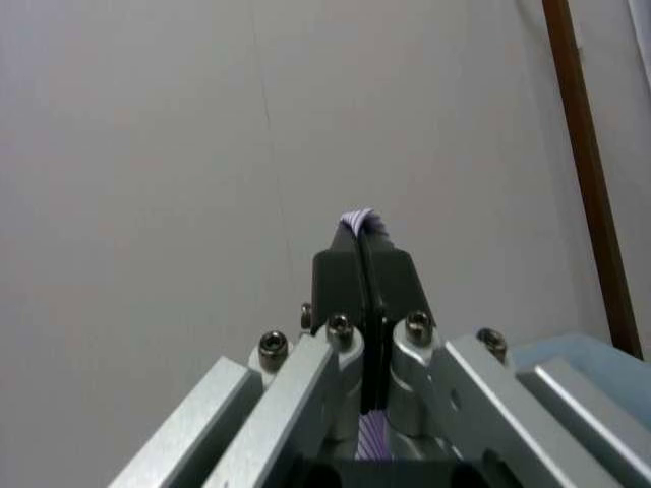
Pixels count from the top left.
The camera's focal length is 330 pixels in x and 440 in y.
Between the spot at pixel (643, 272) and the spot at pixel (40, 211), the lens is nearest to the spot at pixel (40, 211).
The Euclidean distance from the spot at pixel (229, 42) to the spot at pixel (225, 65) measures 1.6 inches.
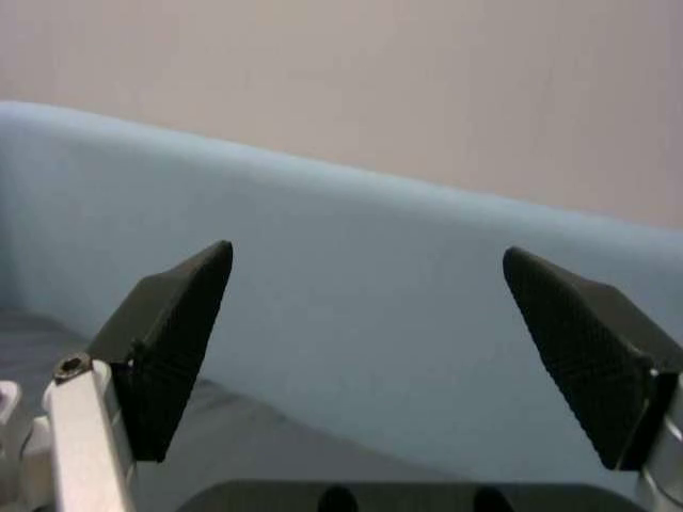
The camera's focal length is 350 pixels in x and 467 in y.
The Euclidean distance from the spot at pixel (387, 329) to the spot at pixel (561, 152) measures 15.8 inches.
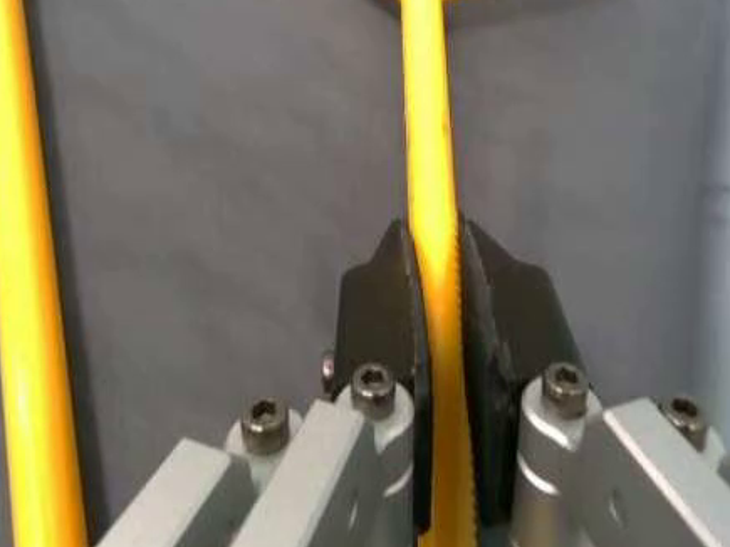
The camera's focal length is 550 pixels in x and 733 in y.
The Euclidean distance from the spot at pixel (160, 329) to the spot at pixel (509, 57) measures 4.8 inches.
